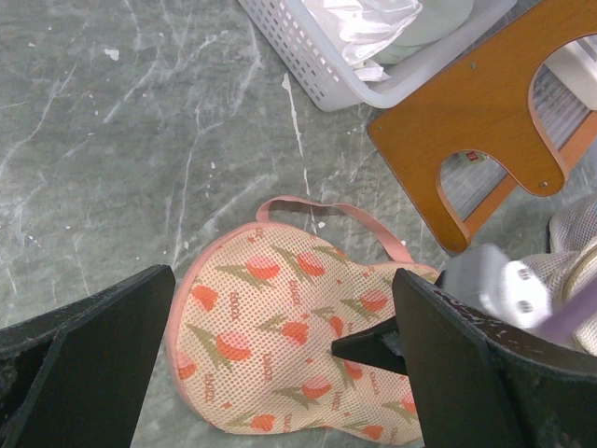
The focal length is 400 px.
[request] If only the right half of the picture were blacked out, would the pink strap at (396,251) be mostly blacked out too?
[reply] yes
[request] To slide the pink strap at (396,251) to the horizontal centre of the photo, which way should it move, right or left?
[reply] left
